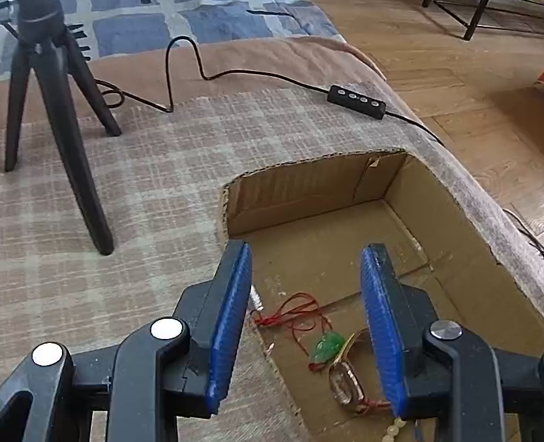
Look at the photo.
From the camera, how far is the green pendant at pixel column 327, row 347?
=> 264 millimeters
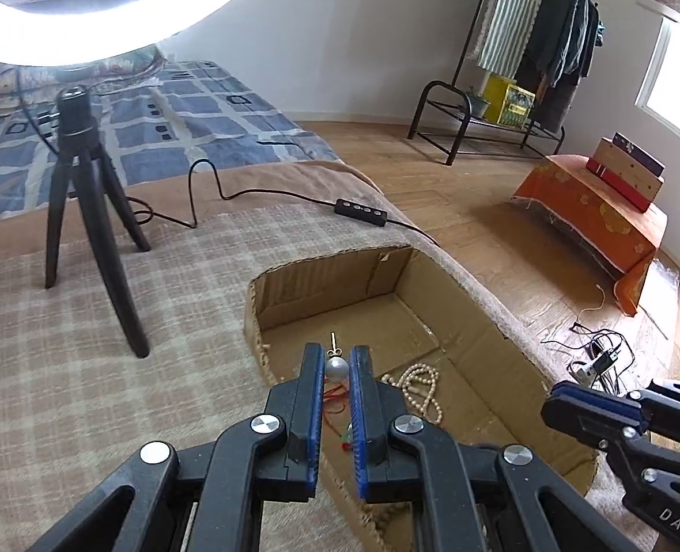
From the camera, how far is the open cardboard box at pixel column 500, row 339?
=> 264 millimeters
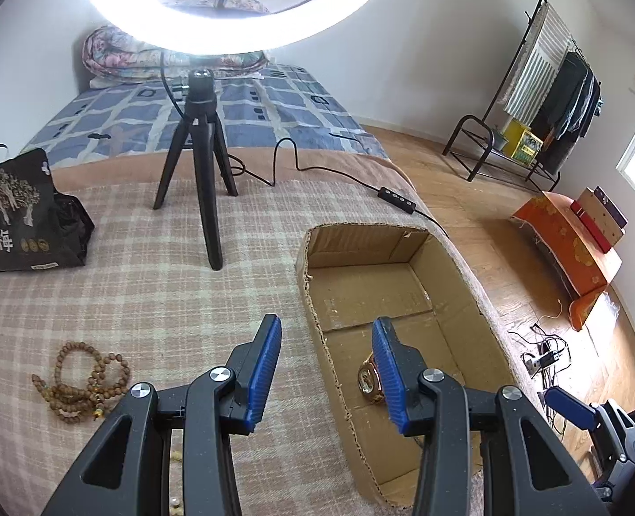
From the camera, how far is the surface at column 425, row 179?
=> 1317 millimeters
